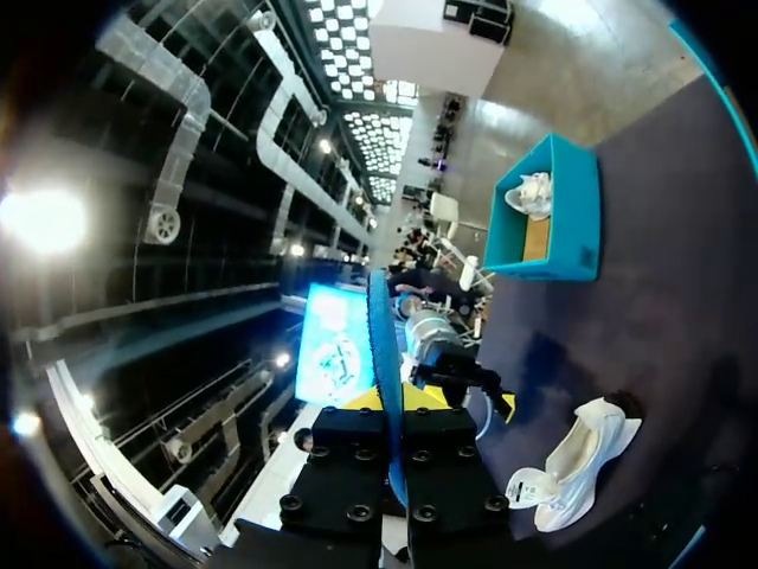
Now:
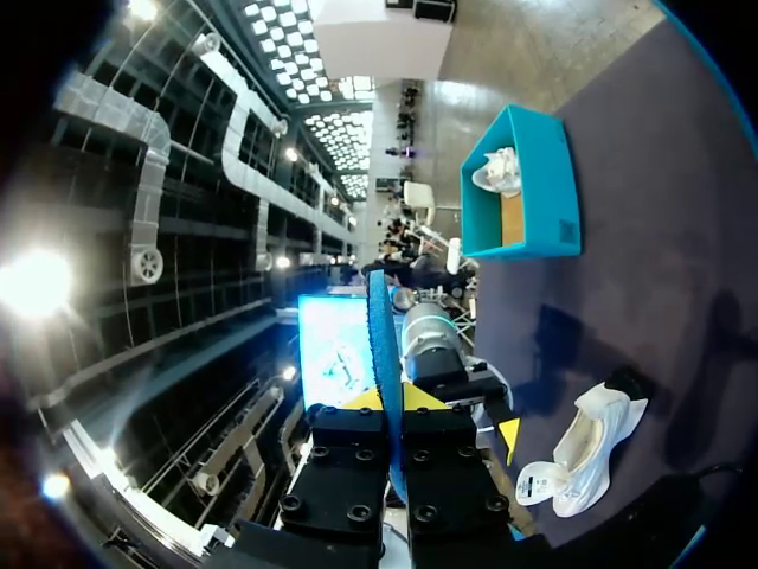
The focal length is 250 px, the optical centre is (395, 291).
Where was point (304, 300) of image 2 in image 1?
[316, 288]
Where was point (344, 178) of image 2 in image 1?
[372, 179]
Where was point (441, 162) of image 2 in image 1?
[470, 180]
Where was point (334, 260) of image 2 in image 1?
[348, 258]
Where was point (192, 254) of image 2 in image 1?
[210, 224]
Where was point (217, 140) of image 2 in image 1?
[255, 118]
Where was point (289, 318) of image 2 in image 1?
[292, 306]
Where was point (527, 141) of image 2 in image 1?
[563, 169]
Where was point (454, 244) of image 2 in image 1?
[470, 262]
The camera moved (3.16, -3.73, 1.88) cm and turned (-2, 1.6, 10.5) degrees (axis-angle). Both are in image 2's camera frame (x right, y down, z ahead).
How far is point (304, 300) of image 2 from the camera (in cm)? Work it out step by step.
Match in image 1: (316, 288)
Lens distortion: small
Without the rotation = (316, 288) rotated by (2, -1.6, -10.5) degrees = (308, 294)
Disparity in y = 294 - 300 = -6 px, too small to triangulate
Depth ≈ 183.6 cm
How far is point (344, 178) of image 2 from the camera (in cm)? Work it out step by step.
Match in image 1: (372, 179)
Lens distortion: too large to triangulate
Depth ≈ 737.7 cm
